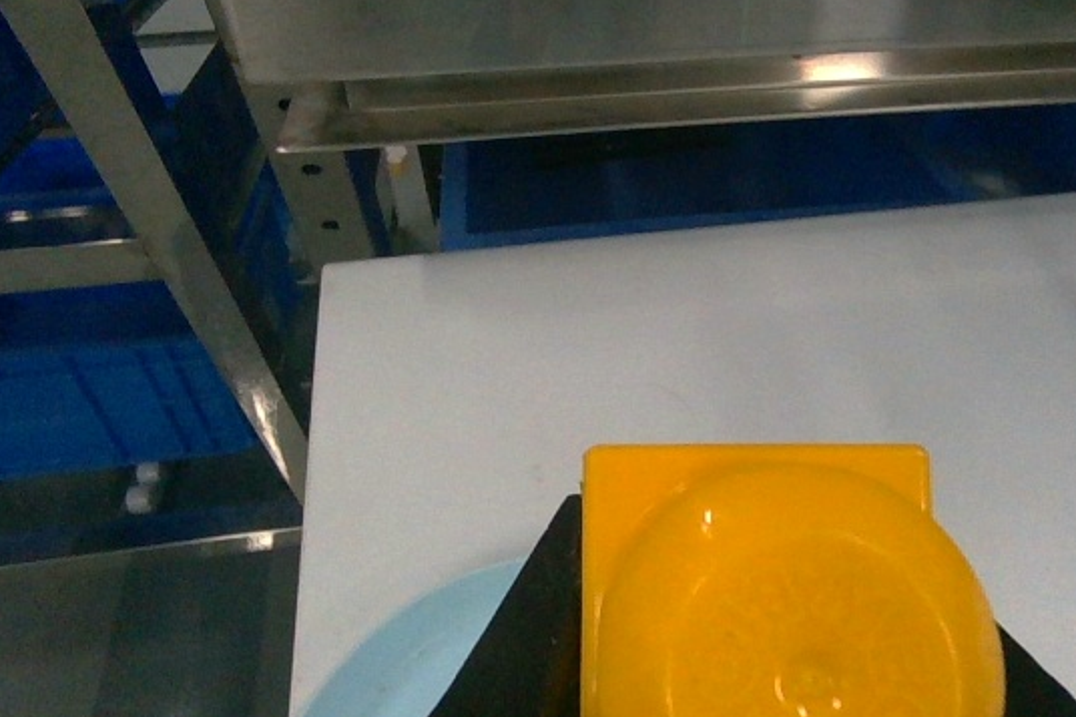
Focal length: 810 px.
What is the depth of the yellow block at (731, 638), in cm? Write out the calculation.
True span: about 3.3 cm
Edges: (587, 638), (998, 638)
Span in the image = 998 - 587 = 411 px
Depth = focal length * true span / span in the image = 810 * 3.3 / 411 = 6.5 cm
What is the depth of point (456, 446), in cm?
34.5
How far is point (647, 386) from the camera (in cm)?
36.8
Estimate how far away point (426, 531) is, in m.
0.32
